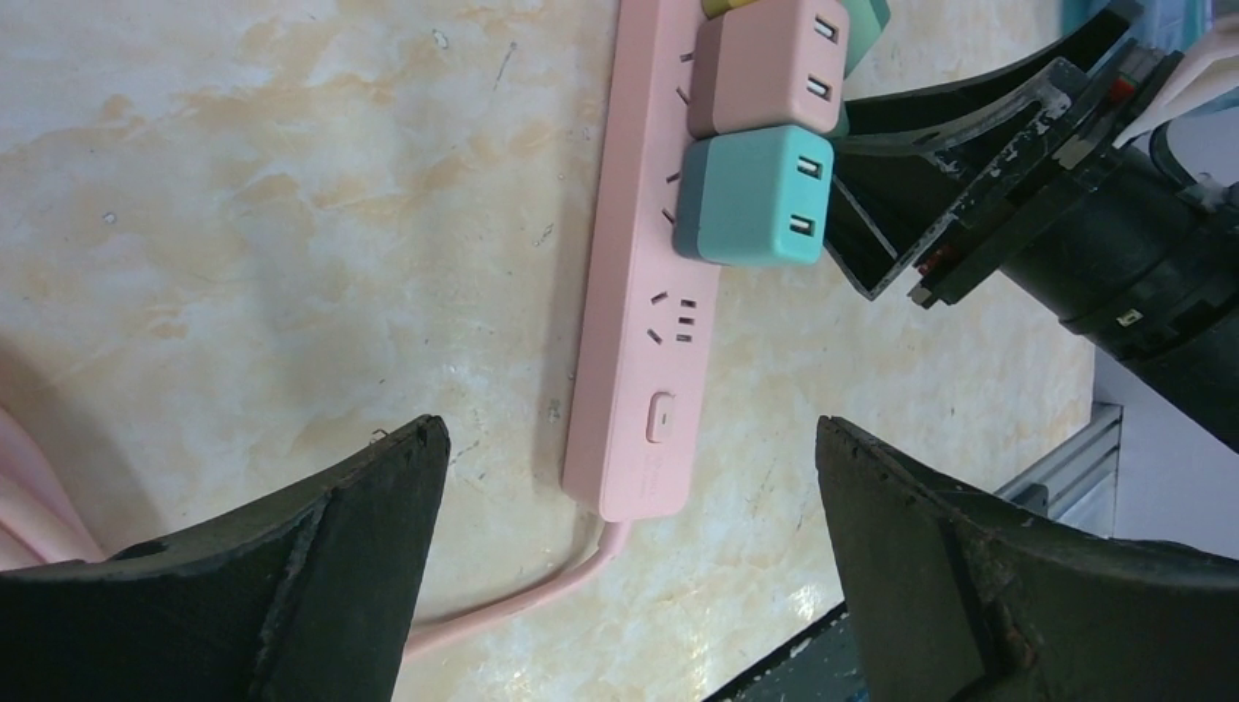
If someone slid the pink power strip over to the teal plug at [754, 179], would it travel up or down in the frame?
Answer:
up
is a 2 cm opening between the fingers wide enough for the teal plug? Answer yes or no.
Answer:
no
